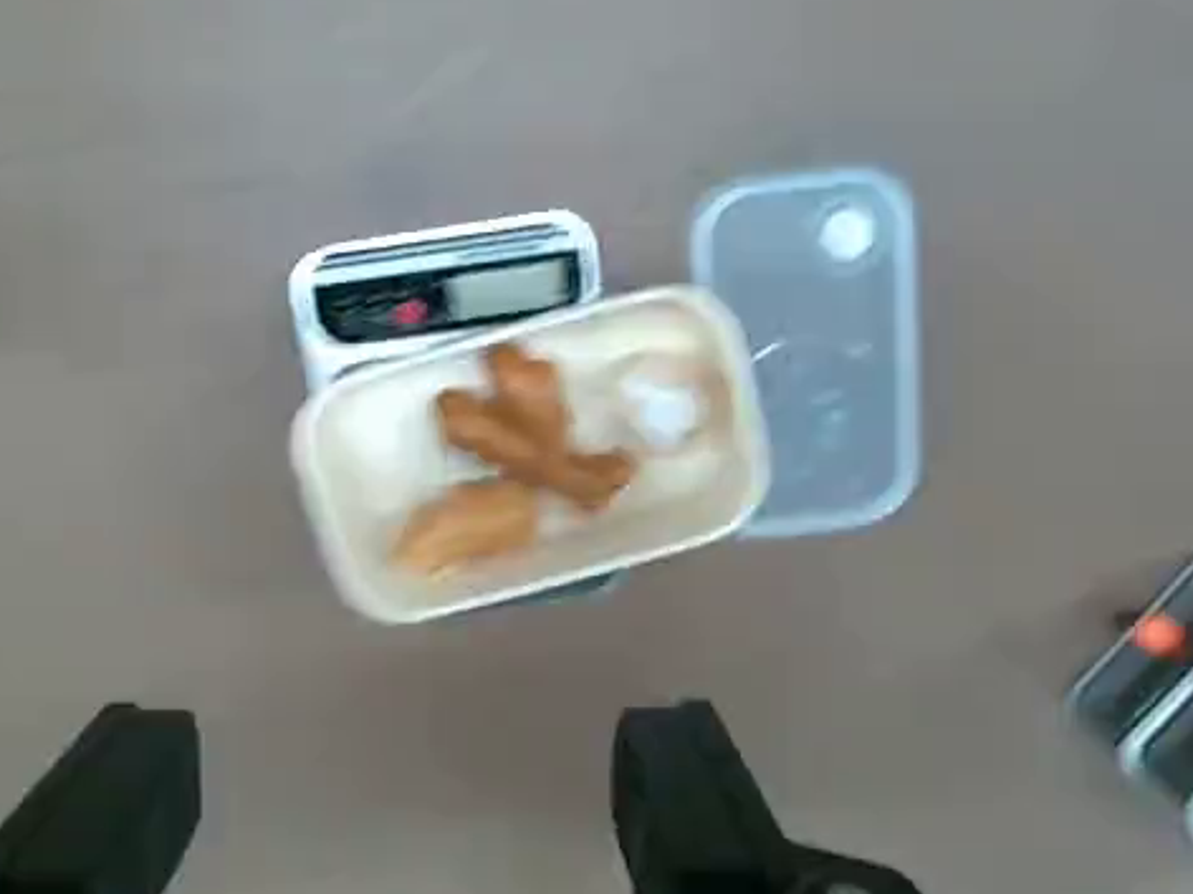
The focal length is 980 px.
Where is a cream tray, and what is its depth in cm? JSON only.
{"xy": [355, 468], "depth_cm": 47.0}
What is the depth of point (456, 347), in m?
0.432
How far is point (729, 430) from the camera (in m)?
0.440
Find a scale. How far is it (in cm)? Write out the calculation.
Pixel: (441, 281)
Endpoints: (293, 327), (589, 231)
Size in pixels = √((589 − 293)² + (327 − 231)²) = 311 px
True size ≈ 15.5 cm
Distance = focal length × true size / size in pixels = 980 × 15.5 / 311 = 48.8 cm
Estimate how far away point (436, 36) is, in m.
0.476
